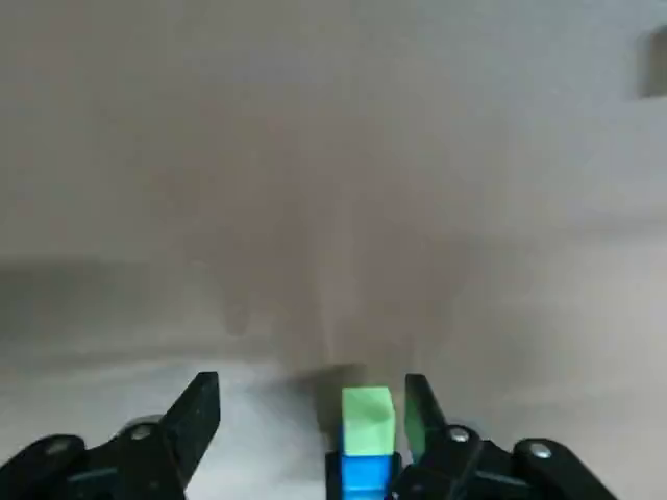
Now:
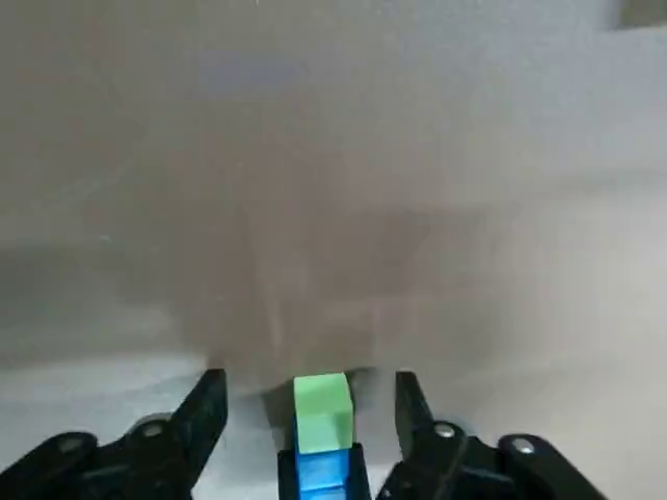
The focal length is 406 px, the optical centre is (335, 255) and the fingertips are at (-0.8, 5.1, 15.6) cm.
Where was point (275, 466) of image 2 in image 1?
[323, 466]
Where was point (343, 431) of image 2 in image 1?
[384, 439]
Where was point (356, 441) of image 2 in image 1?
[396, 450]
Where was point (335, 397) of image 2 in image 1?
[378, 407]
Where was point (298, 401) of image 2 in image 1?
[345, 409]
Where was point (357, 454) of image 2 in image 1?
[397, 462]
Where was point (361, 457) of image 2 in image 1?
[399, 465]
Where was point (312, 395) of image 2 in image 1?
[358, 404]
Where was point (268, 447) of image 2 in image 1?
[316, 449]
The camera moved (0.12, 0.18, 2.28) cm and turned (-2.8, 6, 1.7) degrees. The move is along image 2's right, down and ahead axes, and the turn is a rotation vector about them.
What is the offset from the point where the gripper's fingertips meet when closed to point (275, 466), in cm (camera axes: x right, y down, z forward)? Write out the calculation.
Same point in image 1: (323, 466)
Lens distortion: small
Corrected for the turn = (323, 466) rotated by (2.8, -6, -1.7) degrees = (287, 444)
Shift in y = 444 − 466 = -22 px
Pixels from centre = 444 − 255 = 189 px
Depth = (focal length × move down − pixels from centre × move ahead) / shift = (406 × 0.18 − 189 × 2.28) / (-22) = (73.08 − 430.92) / (-22) = -357.84 / (-22) = 16.3 cm
Right of the camera = (x − centre x) × depth / focal length = (275 − 335) × 16.3 / 406 = -2.4 cm
Down from the camera = (y − centre y) × depth / focal length = (466 − 255) × 16.3 / 406 = 8.5 cm
From the fingertips = (right, down, depth) − fingertips = (-2.4, 8.5, 16.3) − (-0.8, 5.1, 15.6) = (-1.6, 3.4, 0.7) cm
Would closing now pinch that exact spot? no
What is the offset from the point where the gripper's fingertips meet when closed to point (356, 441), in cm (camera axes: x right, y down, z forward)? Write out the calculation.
Same point in image 1: (396, 450)
Lens distortion: small
Corrected for the turn = (396, 450) rotated by (2.8, -6, -1.7) degrees = (357, 423)
Shift in y = 423 − 441 = -18 px
Pixels from centre = 423 − 255 = 168 px
Depth = (focal length × move down − pixels from centre × move ahead) / shift = (406 × 0.18 − 168 × 2.28) / (-18) = (73.08 − 383.04) / (-18) = -309.96 / (-18) = 17.2 cm
Right of the camera = (x − centre x) × depth / focal length = (356 − 335) × 17.2 / 406 = 0.9 cm
Down from the camera = (y − centre y) × depth / focal length = (441 − 255) × 17.2 / 406 = 7.9 cm
From the fingertips = (right, down, depth) − fingertips = (0.9, 7.9, 17.2) − (-0.8, 5.1, 15.6) = (1.7, 2.8, 1.6) cm
Would closing now pinch that exact spot? no
